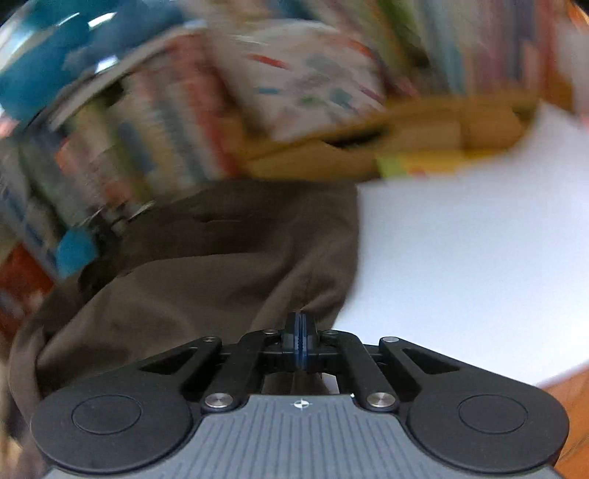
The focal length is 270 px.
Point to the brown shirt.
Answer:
[220, 265]

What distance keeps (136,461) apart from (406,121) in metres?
0.325

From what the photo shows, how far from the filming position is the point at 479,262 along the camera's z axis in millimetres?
200

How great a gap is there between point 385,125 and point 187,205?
9.34 inches

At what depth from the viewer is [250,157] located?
0.271m

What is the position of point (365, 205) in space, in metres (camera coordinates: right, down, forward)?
(0.068, -0.056, 0.285)

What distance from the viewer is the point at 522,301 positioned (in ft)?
0.542

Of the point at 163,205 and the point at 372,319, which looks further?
the point at 163,205

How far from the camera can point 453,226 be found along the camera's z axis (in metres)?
0.231

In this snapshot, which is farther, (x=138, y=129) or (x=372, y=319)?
(x=138, y=129)

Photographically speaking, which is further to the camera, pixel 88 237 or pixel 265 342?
pixel 88 237

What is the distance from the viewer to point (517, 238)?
200mm

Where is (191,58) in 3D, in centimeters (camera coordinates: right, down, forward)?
(-10.8, -19.8, 20.5)

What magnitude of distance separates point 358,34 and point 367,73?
0.044 meters

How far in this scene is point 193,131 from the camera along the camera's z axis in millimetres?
274

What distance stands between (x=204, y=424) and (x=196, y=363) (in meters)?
0.027

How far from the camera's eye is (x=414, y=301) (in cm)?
19.7

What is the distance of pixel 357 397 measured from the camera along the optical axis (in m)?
0.061
